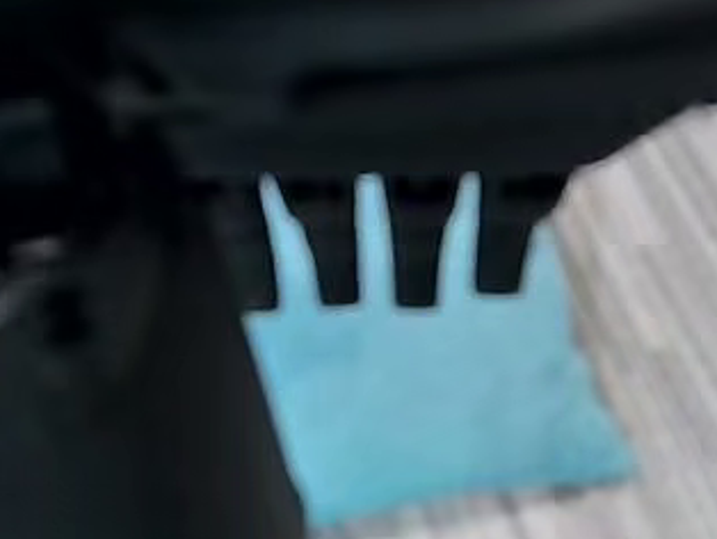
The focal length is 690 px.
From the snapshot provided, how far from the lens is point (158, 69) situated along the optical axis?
0.06m

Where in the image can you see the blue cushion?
(409, 396)

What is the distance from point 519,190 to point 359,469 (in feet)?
1.69

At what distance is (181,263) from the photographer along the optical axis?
0.07 m

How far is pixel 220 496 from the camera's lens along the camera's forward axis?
80 millimetres

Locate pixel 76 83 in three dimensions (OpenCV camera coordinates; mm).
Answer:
(-23, -15, 59)

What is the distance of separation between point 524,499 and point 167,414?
0.57m

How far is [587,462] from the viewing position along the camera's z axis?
1.876 ft

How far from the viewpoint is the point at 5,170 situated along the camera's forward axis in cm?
6.3

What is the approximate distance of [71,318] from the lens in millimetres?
63

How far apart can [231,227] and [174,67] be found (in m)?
0.06

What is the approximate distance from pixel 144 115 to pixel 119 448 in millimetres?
33

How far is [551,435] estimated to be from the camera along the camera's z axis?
1.901 feet

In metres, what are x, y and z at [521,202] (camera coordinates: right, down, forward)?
(0.027, -0.011, 0.111)

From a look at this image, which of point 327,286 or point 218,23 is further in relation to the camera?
point 327,286

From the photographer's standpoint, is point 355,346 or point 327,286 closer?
point 327,286

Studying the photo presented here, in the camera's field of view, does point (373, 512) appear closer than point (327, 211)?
No

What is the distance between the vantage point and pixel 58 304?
2.46 inches
